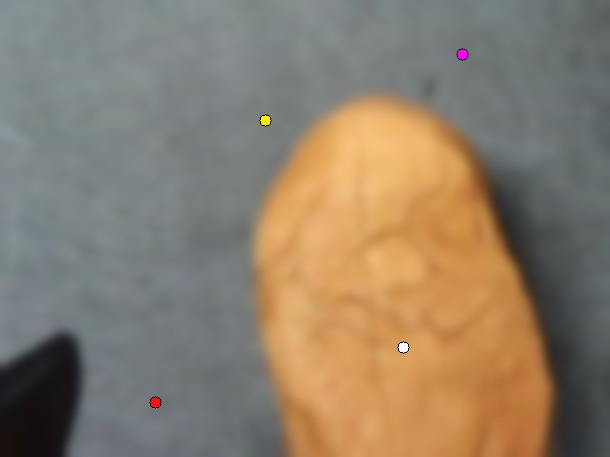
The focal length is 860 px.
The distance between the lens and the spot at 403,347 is 14.8 centimeters.
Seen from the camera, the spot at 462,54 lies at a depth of 21.0 centimeters.
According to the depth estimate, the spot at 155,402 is 19.2 centimeters from the camera.
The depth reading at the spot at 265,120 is 20.8 centimeters.
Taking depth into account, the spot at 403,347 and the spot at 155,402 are 6.8 centimeters apart.
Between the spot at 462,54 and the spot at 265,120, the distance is 5.2 centimeters.
